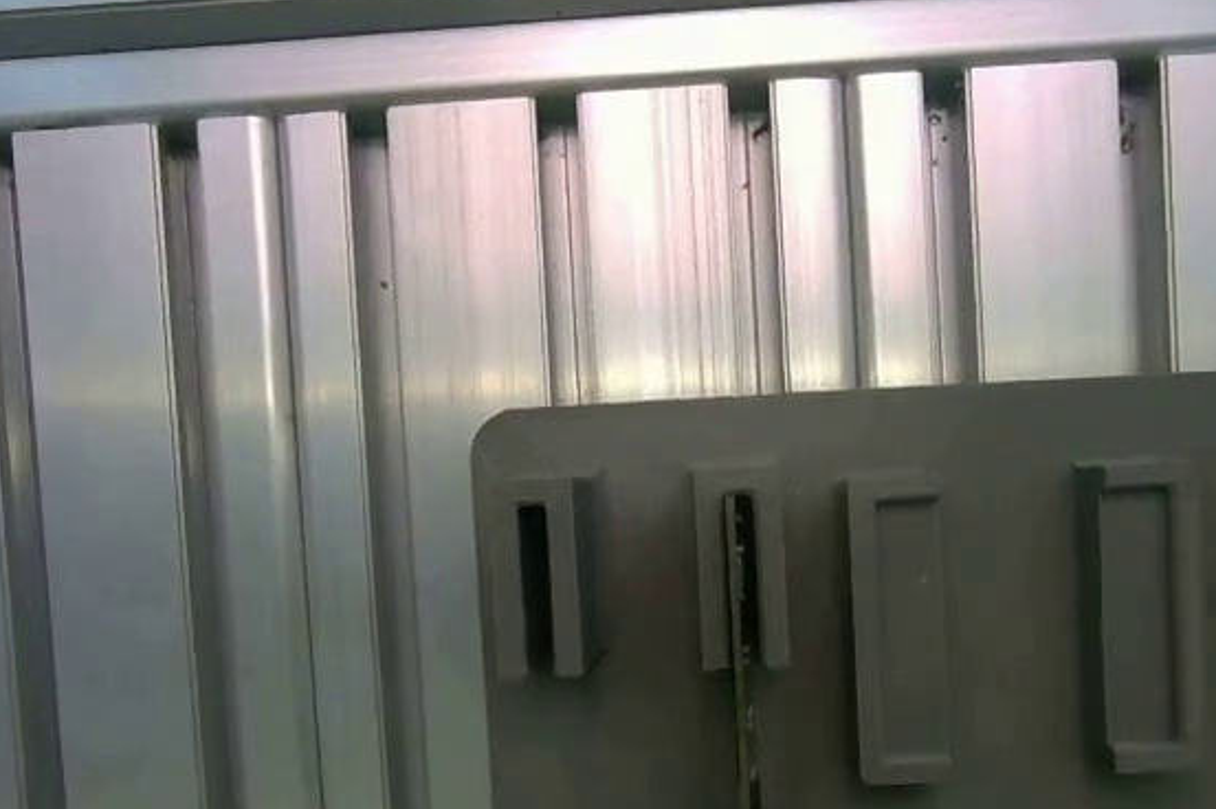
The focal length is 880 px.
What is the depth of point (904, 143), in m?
0.178
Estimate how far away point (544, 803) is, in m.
0.178
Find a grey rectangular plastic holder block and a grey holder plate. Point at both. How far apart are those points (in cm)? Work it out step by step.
Grey rectangular plastic holder block: pixel (1142, 546), depth ≈ 16.3 cm
Grey holder plate: pixel (1058, 722), depth ≈ 17.3 cm
Difference in the image plane ≈ 3.7 cm
Depth difference = 17.3 − 16.3 = 1.0 cm
Straight-line distance = √(difference in the image plane² + depth difference²) = √(3.7² + 1.0²) = 3.8 cm
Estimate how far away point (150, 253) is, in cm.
18.1
